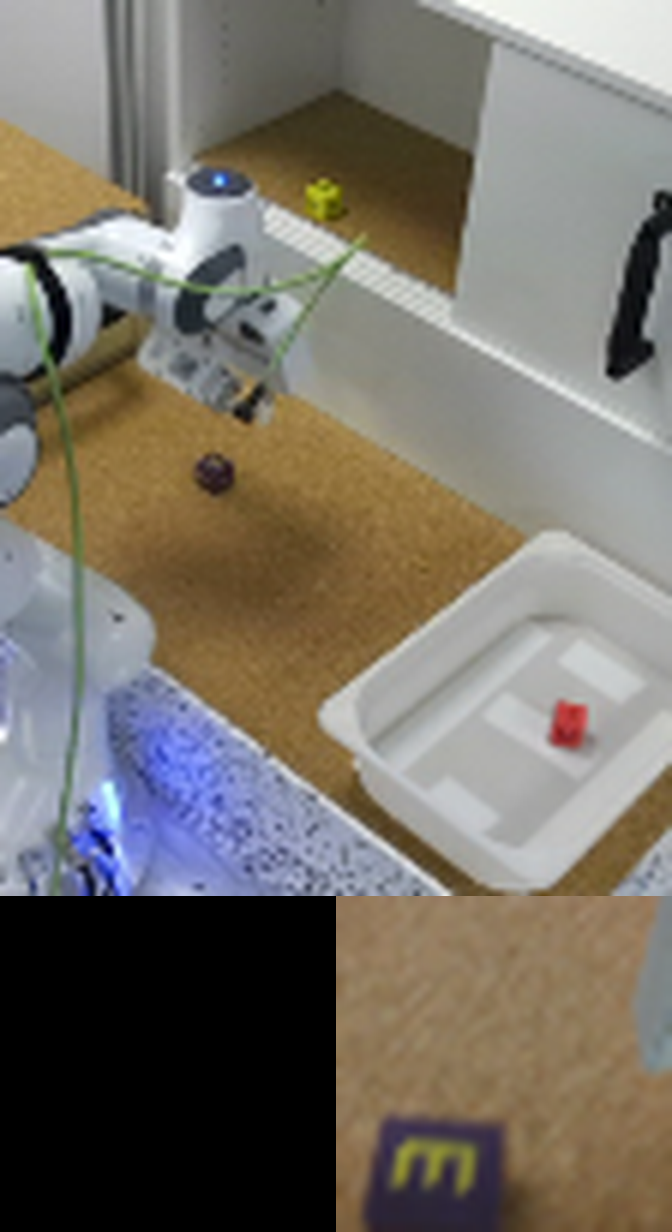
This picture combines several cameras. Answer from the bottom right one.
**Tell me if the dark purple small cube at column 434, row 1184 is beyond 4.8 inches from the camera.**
Yes.

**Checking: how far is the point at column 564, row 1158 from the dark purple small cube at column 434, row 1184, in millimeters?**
That's roughly 59 millimeters.

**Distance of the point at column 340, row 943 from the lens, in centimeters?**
It's roughly 35.4 centimeters from the lens.

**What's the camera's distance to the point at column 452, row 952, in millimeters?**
That's 351 millimeters.

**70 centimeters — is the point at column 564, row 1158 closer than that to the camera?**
Yes.

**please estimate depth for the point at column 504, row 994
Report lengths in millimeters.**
About 338 millimeters from the camera.

